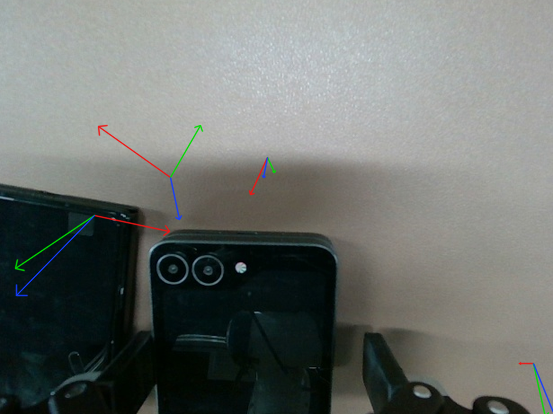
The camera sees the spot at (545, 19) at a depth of 12.2 cm.
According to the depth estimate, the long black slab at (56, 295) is 13.9 cm from the camera.
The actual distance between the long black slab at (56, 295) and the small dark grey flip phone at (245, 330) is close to 7.7 cm.
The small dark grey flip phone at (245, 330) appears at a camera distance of 12.9 cm.
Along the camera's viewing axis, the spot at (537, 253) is 13.9 cm out.
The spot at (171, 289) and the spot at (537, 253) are 14.6 cm apart.
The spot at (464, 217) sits 13.7 cm from the camera.
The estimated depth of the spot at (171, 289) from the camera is 12.8 cm.
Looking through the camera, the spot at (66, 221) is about 13.3 cm away.
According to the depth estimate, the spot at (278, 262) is 12.4 cm from the camera.
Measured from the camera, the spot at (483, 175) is 13.4 cm away.
